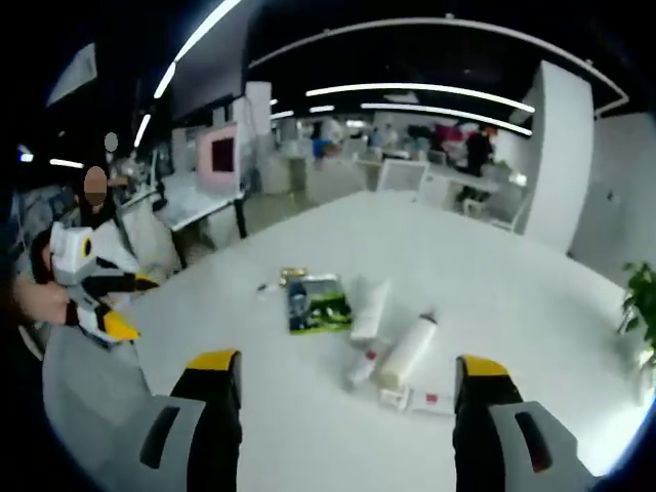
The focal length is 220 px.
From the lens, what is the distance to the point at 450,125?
368.5 cm

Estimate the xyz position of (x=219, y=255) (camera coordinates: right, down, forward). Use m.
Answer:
(-0.350, -0.001, 0.564)

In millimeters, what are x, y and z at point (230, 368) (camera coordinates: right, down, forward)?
(-49, 50, 79)

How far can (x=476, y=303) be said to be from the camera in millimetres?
406

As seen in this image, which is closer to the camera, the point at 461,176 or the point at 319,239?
the point at 319,239

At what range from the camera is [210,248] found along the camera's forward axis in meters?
1.782

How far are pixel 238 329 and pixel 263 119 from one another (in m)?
4.551

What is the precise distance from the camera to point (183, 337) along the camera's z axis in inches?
12.18

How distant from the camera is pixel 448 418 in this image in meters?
0.209

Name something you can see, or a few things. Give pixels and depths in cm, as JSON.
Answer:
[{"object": "sachet", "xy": [317, 304], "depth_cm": 40.8}, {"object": "tube", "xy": [369, 308], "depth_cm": 38.5}, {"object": "bottle", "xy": [407, 351], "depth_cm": 28.1}]

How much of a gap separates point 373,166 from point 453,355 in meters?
2.749

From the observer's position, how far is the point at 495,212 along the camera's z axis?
165.7 cm

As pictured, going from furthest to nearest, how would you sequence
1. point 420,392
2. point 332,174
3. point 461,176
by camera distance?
1. point 332,174
2. point 461,176
3. point 420,392

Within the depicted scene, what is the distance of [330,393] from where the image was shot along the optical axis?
10.16 inches

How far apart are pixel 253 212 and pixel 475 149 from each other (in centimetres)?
381.5

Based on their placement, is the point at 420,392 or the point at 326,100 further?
the point at 326,100

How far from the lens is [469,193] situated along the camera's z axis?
2167 millimetres

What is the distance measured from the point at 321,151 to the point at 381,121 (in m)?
2.287
